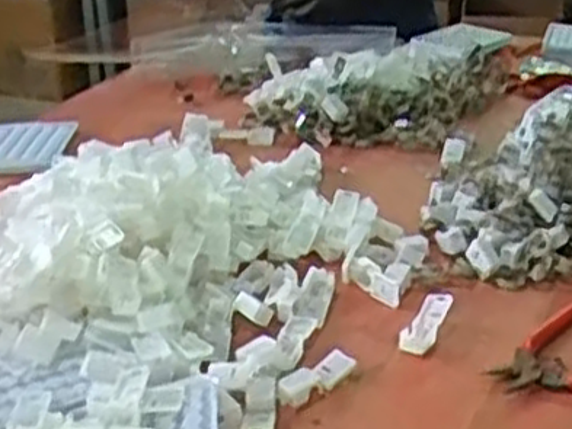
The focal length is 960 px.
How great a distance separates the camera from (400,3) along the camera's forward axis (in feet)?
3.885

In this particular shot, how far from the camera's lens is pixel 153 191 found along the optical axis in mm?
738

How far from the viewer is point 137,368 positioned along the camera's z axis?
589mm

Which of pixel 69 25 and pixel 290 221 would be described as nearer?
pixel 290 221

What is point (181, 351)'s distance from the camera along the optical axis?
0.615 metres

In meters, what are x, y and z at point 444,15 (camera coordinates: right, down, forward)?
(0.363, -0.457, 2.188)

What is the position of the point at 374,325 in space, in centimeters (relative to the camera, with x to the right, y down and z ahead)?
(6.2, 7.7, 66.8)

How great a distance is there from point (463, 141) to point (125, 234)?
36.4cm

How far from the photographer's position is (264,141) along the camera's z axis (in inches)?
38.25

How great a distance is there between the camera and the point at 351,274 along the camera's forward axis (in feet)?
2.361

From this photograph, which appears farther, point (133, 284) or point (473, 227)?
point (473, 227)

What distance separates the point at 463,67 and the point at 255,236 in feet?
1.531

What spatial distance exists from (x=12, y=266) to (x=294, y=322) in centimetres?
19.2

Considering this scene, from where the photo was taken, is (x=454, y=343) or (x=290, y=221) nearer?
(x=454, y=343)

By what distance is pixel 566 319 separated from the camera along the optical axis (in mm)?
659

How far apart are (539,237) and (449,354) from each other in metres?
0.148

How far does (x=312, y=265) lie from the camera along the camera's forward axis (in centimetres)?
73.3

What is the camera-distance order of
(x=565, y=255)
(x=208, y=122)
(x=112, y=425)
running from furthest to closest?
(x=208, y=122) → (x=565, y=255) → (x=112, y=425)

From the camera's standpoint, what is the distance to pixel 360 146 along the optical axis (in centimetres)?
96.6

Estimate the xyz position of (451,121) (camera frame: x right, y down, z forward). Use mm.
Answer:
(172, -97, 988)

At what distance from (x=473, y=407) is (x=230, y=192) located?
0.282m

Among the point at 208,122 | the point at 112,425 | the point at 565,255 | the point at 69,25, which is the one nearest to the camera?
the point at 112,425

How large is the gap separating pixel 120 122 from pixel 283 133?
191 millimetres
